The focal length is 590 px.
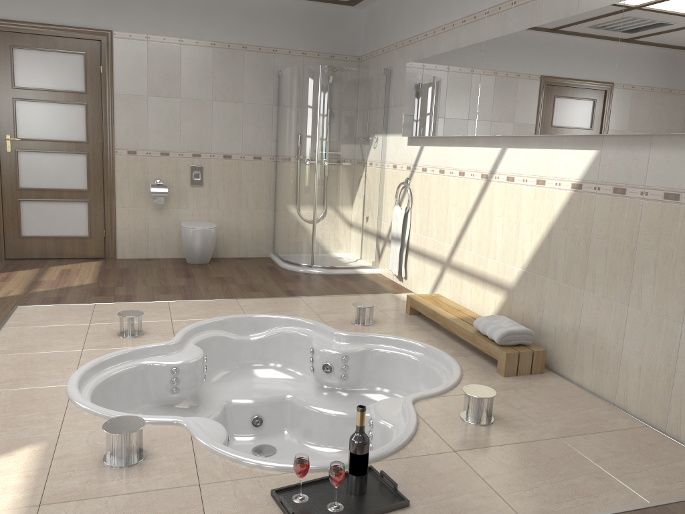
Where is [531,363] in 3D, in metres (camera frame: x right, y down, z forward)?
(1.04, 0.58, 3.25)

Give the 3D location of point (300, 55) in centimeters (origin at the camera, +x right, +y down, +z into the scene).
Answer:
(-43, -204, 603)

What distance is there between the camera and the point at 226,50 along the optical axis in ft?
19.0

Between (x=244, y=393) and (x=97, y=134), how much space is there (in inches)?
125

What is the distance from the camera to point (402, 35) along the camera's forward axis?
5224 mm

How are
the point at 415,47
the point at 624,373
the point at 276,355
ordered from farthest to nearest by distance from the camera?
the point at 415,47
the point at 276,355
the point at 624,373

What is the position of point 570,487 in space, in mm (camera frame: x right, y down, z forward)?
(831, 838, 2157)

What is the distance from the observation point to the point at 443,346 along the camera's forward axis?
145 inches

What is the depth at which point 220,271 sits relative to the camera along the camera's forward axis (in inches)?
217

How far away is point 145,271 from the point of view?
534 centimetres

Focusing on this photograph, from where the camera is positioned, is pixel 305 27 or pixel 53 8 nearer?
pixel 53 8

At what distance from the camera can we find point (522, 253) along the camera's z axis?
360 centimetres

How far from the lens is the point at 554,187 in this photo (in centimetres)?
331

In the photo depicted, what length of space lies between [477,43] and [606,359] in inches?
85.7

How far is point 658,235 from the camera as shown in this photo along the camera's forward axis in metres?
2.65

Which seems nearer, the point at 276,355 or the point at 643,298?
the point at 643,298

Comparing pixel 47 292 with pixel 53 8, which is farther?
pixel 53 8

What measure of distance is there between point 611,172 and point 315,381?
2.16 m

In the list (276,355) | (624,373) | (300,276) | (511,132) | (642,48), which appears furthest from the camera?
(300,276)

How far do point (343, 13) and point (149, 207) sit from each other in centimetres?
278

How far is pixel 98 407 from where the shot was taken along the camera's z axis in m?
2.56

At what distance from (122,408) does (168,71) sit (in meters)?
3.59

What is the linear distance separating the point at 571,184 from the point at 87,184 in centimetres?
441
